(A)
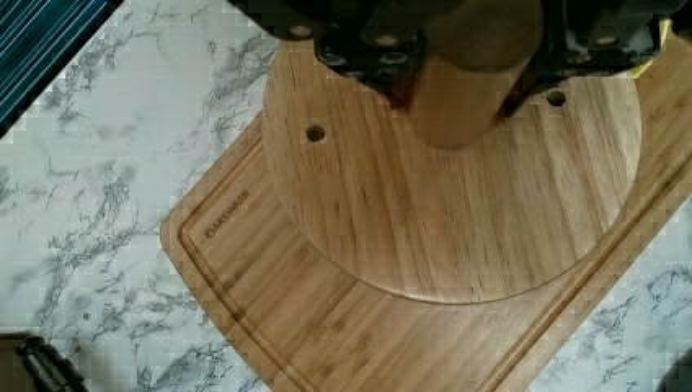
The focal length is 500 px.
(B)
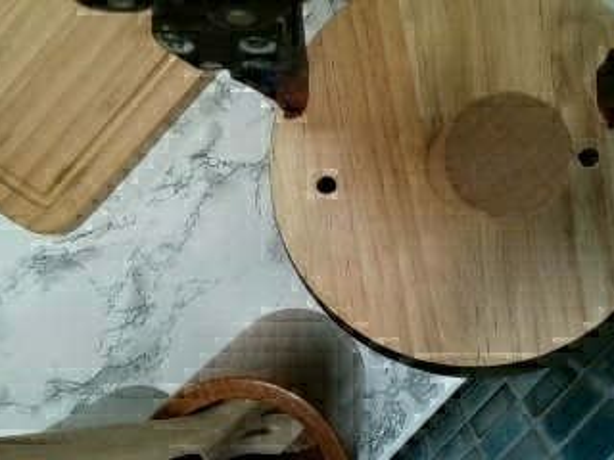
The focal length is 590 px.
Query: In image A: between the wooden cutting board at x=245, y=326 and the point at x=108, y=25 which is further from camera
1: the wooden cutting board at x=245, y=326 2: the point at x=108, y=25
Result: 2
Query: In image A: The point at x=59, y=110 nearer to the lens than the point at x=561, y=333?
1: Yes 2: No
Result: 2
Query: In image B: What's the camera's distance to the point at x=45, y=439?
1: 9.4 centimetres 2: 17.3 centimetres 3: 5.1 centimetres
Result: 2
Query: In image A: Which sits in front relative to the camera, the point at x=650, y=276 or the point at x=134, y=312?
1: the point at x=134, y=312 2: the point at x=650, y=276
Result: 2
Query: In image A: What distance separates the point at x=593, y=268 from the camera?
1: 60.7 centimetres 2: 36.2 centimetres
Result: 2
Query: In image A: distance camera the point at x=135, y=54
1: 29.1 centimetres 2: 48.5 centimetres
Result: 2
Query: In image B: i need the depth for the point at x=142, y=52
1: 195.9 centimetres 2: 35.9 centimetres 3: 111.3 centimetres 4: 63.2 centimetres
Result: 2
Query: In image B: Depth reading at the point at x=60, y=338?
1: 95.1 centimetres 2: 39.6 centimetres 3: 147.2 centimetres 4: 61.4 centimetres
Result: 2
